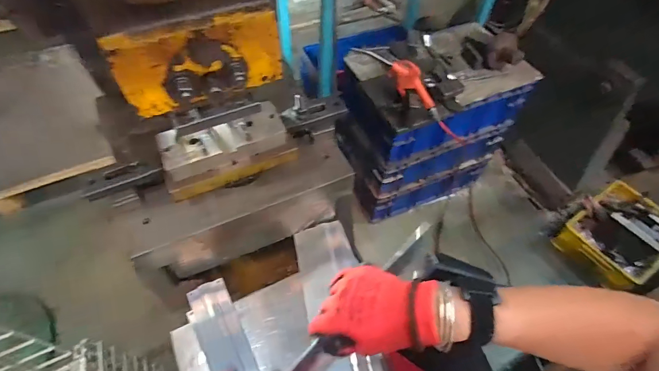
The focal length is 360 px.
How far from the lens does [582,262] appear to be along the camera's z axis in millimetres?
1202

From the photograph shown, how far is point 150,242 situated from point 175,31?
35.2cm

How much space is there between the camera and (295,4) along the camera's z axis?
178.1 cm

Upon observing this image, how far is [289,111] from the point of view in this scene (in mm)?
606

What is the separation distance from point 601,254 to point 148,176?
52.40 inches

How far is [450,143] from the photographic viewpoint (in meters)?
1.08

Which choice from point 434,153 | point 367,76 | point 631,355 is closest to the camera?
point 631,355

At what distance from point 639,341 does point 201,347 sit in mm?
559

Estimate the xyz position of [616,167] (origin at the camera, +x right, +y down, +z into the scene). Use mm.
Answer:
(1091, -67, 1384)

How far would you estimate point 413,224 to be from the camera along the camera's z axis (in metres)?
1.34

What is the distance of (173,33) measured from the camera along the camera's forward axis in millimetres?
348

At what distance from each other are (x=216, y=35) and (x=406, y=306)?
0.32 meters

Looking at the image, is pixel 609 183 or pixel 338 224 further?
pixel 609 183

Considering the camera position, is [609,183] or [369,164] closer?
[369,164]

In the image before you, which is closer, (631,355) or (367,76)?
(631,355)

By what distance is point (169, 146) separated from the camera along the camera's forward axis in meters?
0.55

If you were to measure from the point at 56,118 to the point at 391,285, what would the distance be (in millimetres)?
1320

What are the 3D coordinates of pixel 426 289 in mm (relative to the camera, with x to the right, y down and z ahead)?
(93, 100, 348)

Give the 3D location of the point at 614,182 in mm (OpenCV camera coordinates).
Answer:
(998, -9, 1273)

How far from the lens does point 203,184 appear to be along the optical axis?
0.56 metres

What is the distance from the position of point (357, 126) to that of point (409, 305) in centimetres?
83.1

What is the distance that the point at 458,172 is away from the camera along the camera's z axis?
1.23m

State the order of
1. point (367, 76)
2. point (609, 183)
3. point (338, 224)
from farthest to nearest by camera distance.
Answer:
point (609, 183) > point (367, 76) > point (338, 224)
